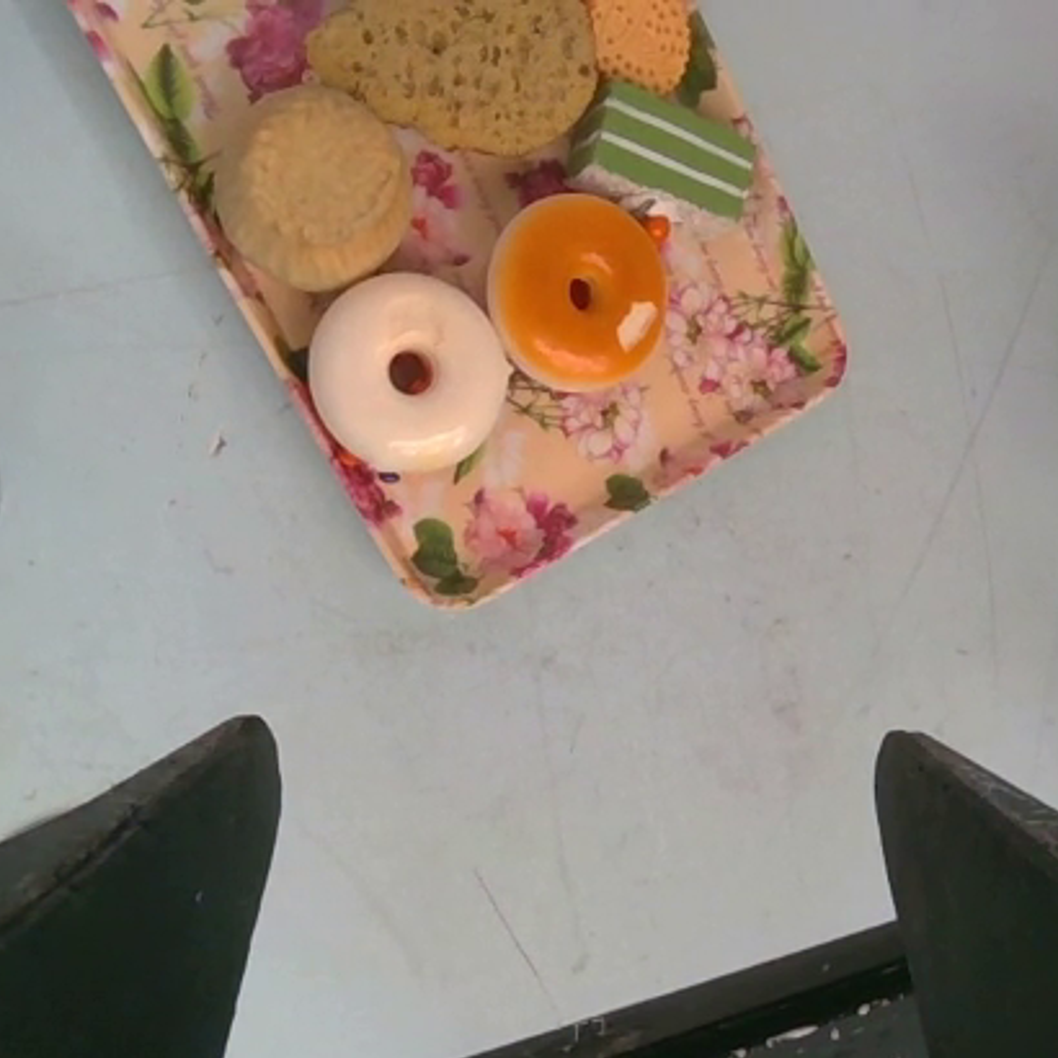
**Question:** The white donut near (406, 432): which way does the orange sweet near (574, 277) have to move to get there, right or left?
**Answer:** left

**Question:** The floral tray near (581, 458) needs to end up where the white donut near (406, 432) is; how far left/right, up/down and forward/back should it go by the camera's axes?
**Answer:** left by 6.0 cm, then up by 0.1 cm, then back by 5.6 cm

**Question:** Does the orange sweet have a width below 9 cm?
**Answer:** yes

